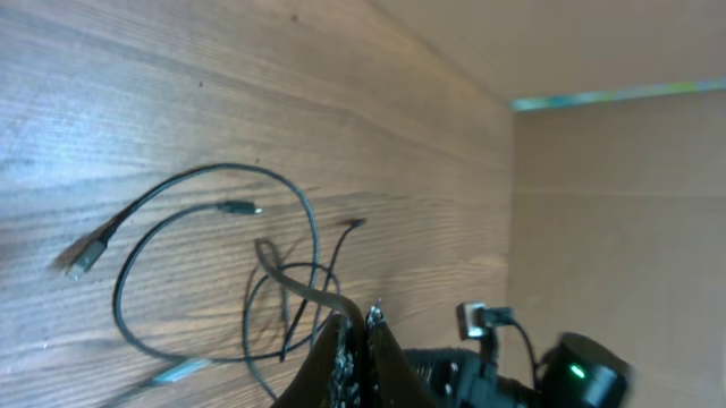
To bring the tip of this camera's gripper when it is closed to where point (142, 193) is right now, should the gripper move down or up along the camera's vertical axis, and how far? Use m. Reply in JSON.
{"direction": "up", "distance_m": 0.043}

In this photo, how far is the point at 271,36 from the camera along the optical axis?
37.2 cm

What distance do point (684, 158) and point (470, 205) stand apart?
1.474 feet

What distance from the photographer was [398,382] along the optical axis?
2.40 inches

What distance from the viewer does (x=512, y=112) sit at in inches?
37.13

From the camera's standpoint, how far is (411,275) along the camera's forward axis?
59.5cm

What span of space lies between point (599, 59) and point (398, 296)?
21.32 inches

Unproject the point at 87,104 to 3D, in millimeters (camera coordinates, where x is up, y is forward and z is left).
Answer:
(70, 256, 194)

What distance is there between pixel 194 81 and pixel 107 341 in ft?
0.711

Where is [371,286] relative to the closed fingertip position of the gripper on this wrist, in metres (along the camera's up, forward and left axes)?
(-0.080, 0.420, -0.011)

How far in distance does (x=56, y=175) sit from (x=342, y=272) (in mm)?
305

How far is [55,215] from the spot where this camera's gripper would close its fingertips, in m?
0.255

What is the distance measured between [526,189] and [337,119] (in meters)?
0.672

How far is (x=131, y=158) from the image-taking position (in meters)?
0.278

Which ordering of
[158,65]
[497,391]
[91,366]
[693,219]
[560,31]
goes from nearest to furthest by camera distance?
[91,366] → [158,65] → [497,391] → [560,31] → [693,219]

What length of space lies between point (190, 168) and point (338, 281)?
228mm

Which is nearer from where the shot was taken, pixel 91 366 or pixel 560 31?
pixel 91 366

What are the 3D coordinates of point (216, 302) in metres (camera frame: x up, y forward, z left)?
(-0.089, 0.336, 0.135)

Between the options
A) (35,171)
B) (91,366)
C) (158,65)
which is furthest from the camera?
(158,65)

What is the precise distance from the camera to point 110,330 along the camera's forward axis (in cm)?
27.1

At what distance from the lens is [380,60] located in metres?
0.512

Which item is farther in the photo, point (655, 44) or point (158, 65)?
point (655, 44)

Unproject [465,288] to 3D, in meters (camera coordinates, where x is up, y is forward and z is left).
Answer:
(-0.174, 0.762, -0.210)

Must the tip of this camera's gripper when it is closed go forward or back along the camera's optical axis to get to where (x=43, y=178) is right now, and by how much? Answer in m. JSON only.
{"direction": "forward", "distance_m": 0.143}

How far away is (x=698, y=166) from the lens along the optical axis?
73.5cm

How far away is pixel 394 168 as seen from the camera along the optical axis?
0.546 metres
